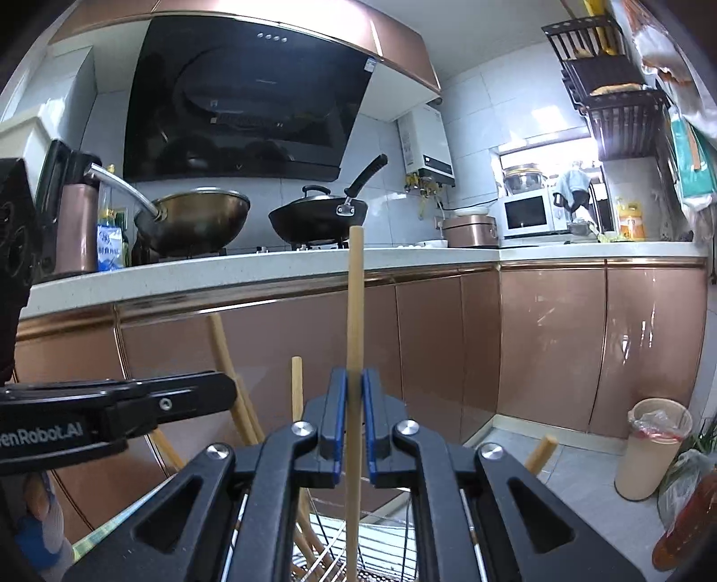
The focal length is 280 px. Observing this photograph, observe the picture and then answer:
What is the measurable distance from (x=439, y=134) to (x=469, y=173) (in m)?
0.31

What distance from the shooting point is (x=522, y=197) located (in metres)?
1.26

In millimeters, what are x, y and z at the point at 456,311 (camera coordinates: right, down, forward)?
(307, 28, 793)

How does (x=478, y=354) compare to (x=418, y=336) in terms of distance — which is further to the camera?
(x=478, y=354)

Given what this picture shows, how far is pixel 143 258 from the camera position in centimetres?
68.4

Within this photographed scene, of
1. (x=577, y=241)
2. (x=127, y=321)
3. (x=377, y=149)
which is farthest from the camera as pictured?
(x=377, y=149)

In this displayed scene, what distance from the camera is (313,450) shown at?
74 millimetres

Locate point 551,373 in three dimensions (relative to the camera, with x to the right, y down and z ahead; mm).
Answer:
(753, 273, 833)

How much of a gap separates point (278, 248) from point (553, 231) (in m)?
1.35

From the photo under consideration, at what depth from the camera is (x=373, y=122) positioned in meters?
1.32

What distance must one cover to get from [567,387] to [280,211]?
1186 mm

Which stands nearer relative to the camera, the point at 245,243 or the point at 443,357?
the point at 443,357

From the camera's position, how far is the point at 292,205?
736 millimetres

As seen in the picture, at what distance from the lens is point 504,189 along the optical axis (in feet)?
4.56

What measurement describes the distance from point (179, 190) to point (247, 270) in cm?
69.2

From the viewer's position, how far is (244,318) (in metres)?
0.43

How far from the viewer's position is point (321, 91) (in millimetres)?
784

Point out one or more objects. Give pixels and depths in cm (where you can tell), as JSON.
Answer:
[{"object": "beige bin", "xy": [650, 452]}, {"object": "rice cooker", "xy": [471, 231], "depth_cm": 132.3}, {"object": "white counter", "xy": [224, 269], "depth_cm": 39.8}, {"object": "basket", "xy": [381, 551]}, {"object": "microwave", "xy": [527, 217], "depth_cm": 126.2}]
